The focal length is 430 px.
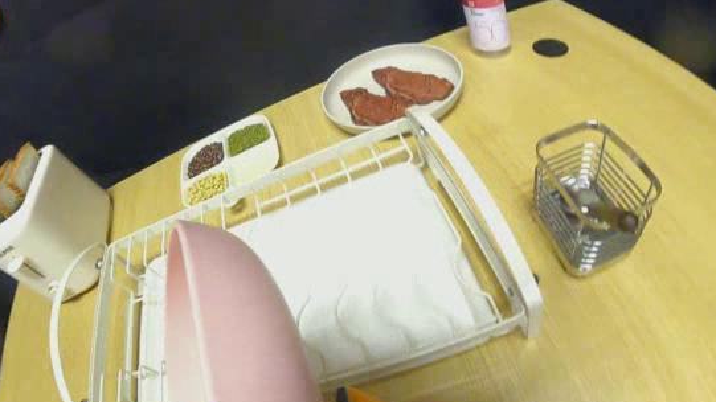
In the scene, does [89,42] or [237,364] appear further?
[89,42]

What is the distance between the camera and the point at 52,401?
37.7 cm

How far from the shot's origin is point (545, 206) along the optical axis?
350 millimetres

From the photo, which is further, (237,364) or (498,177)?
(498,177)

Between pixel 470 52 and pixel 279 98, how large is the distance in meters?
0.351

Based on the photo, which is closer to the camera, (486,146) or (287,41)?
(486,146)

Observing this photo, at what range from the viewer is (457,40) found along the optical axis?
0.657m

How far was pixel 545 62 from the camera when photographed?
0.544m

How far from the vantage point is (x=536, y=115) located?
1.573ft

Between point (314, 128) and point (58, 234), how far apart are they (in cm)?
38.1

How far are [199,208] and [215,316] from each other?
36.1 centimetres

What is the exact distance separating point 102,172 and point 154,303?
1.631 ft

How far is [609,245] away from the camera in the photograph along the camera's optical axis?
299 mm

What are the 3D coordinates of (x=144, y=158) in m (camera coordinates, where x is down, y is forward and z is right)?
(-0.102, 0.785, -0.420)

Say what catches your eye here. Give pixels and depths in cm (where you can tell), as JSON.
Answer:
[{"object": "pink plate", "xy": [244, 386], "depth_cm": 8.4}, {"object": "white wire dish rack", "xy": [498, 253]}]

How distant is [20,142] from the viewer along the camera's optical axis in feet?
2.185

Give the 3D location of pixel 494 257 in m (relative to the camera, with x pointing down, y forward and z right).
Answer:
(0.052, 0.346, 0.114)

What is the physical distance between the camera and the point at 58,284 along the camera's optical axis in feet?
1.494
